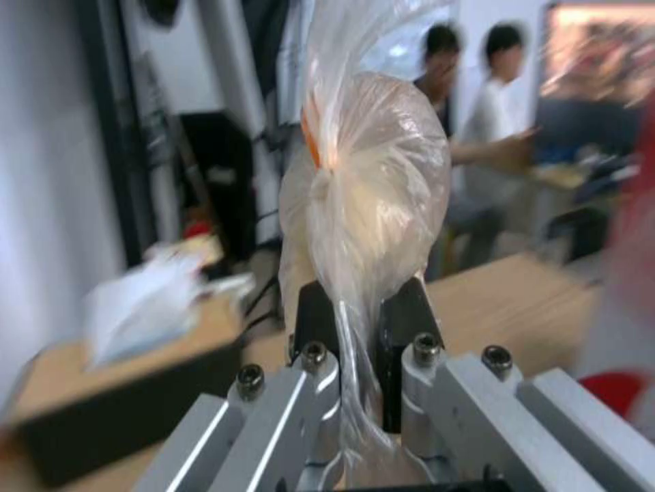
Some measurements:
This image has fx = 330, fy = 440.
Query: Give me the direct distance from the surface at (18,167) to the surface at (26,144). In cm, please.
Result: about 4.4 centimeters
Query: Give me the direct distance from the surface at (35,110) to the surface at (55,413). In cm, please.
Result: about 40.0 centimeters
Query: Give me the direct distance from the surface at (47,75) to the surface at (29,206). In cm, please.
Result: about 20.0 centimeters
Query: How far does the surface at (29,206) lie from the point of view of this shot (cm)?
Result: about 49.6 centimeters
